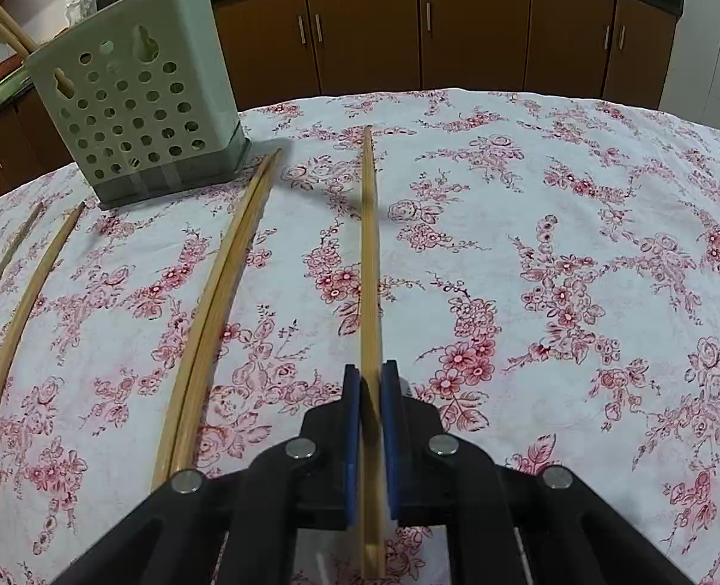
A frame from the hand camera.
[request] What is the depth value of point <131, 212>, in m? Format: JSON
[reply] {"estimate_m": 0.225}
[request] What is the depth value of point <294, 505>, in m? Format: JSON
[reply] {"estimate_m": 0.062}
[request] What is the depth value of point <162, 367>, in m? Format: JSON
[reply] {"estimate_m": 0.142}
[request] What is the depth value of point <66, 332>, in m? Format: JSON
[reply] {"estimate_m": 0.159}
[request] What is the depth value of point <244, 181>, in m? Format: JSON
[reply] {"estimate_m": 0.226}
